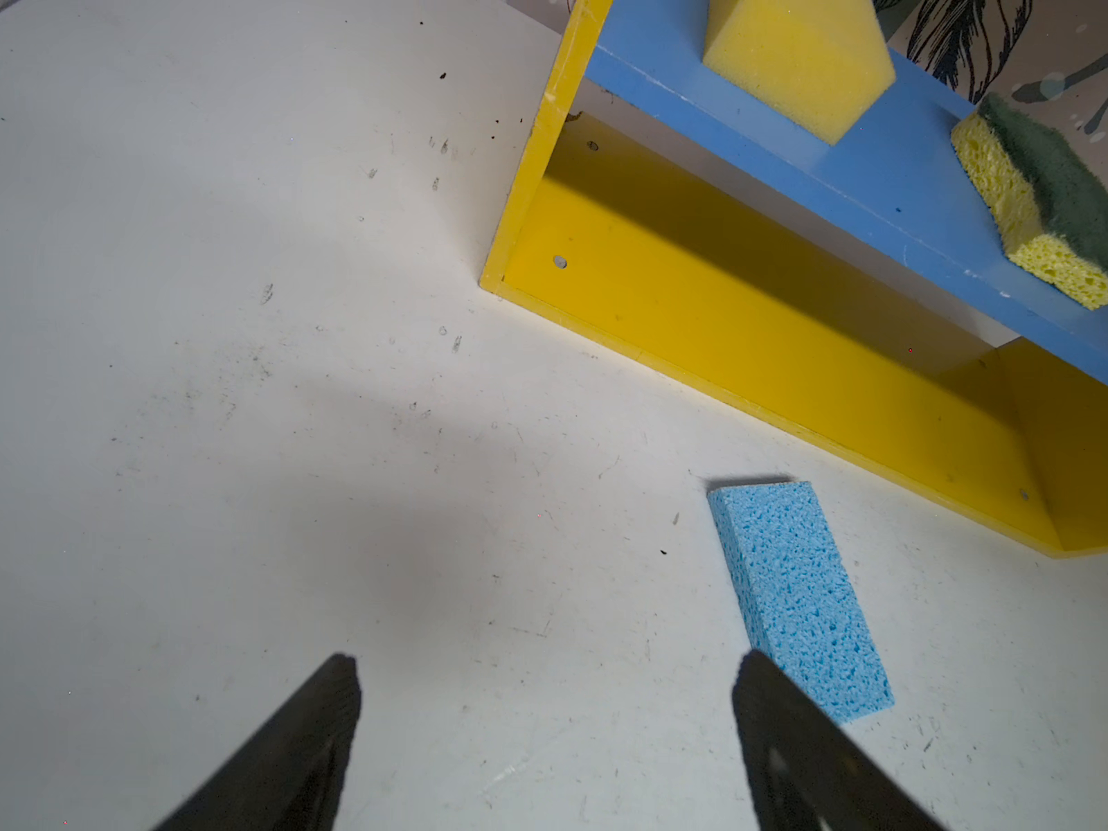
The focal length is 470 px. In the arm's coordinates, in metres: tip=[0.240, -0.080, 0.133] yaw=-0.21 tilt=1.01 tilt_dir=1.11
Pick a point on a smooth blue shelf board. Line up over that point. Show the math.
Smooth blue shelf board: pixel (886, 185)
Spot straight below the gripper: (435, 673)
Error right in the picture ≈ 0.160 m
Error up in the picture ≈ 0.183 m
Picture right, in the arm's axes = (cos(yaw), sin(yaw)) = (cos(-0.21), sin(-0.21)) = (0.978, -0.208)
Picture up, in the arm's axes = (-sin(yaw), cos(yaw)) = (0.208, 0.978)
Move = error right × picture right + error up × picture up = 0.160 × (0.978, -0.208) + 0.183 × (0.208, 0.978) = (0.195, 0.146) m
Target = tip + move = (0.240, -0.080) + (0.195, 0.146) = (0.435, 0.066) m
Distance to move = √(0.195² + 0.146²) = 0.244 m
Already lined up (within 0.02 m)? 0.244 ≥ 0.02, so no
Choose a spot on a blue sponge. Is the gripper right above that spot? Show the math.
Blue sponge: pixel (802, 613)
Spot straight below the gripper: (435, 673)
Error right in the picture ≈ 0.199 m
Error up in the picture ≈ 0.027 m
Picture right, in the arm's axes = (cos(yaw), sin(yaw)) = (cos(-0.21), sin(-0.21)) = (0.978, -0.208)
Picture up, in the arm's axes = (-sin(yaw), cos(yaw)) = (0.208, 0.978)
Move = error right × picture right + error up × picture up = 0.199 × (0.978, -0.208) + 0.027 × (0.208, 0.978) = (0.200, -0.015) m
Target = tip + move = (0.240, -0.080) + (0.200, -0.015) = (0.440, -0.095) m
Distance to move = √(0.200² + (-0.015)²) = 0.201 m
Lined up (within 0.02 m)? 0.201 ≥ 0.02, so no
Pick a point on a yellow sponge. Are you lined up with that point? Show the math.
Yellow sponge: pixel (802, 53)
Spot straight below the gripper: (435, 673)
Error right in the picture ≈ 0.096 m
Error up in the picture ≈ 0.203 m
Picture right, in the arm's axes = (cos(yaw), sin(yaw)) = (cos(-0.21), sin(-0.21)) = (0.978, -0.208)
Picture up, in the arm's axes = (-sin(yaw), cos(yaw)) = (0.208, 0.978)
Move = error right × picture right + error up × picture up = 0.096 × (0.978, -0.208) + 0.203 × (0.208, 0.978) = (0.136, 0.179) m
Target = tip + move = (0.240, -0.080) + (0.136, 0.179) = (0.376, 0.099) m
Distance to move = √(0.136² + 0.179²) = 0.225 m
Lined up (within 0.02 m)? 0.225 ≥ 0.02, so no
